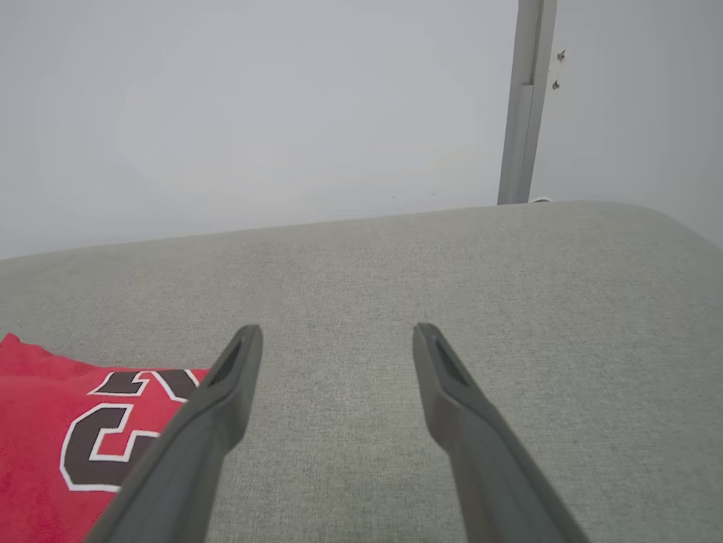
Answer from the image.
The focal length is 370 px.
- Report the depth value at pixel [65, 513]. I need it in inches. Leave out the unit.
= 6.4
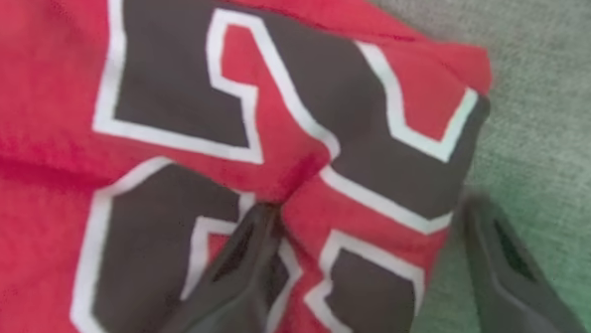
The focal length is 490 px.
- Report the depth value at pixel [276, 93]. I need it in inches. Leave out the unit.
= 3.5
